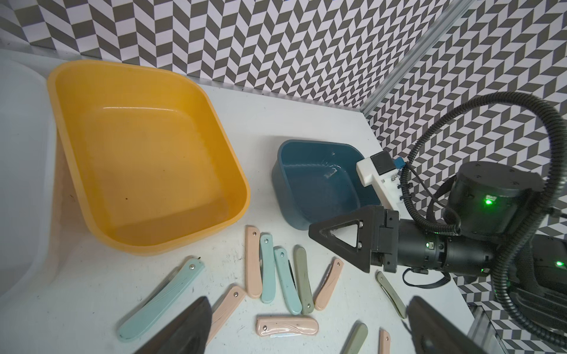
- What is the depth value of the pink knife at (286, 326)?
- 29.1 cm
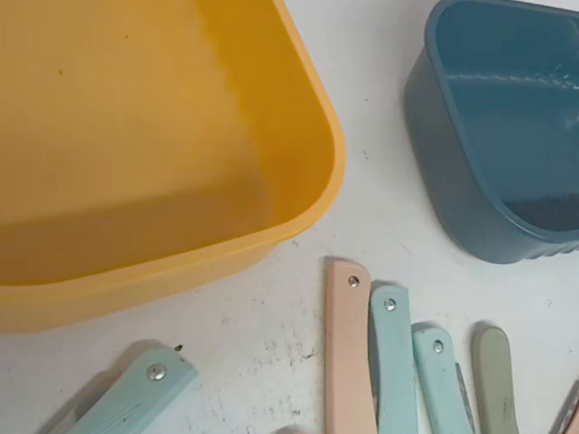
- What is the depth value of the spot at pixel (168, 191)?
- 33.2 cm
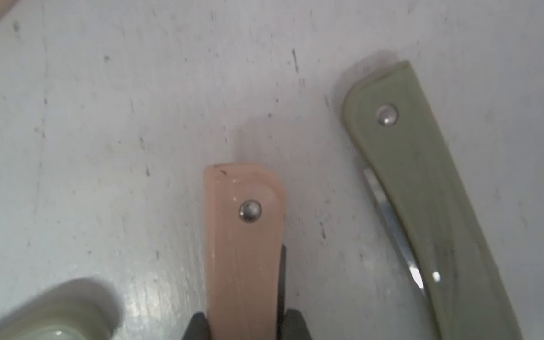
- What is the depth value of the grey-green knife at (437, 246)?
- 9.6 cm
